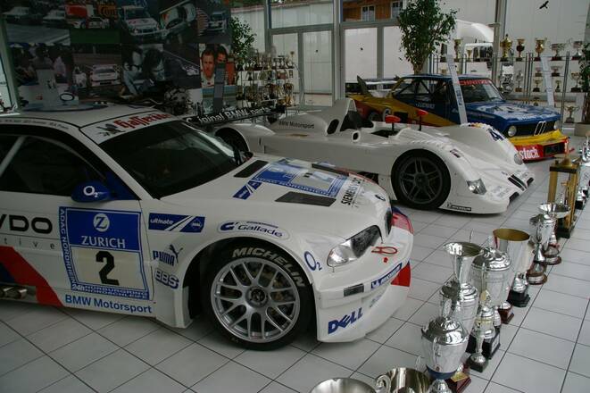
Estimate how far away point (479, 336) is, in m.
2.23
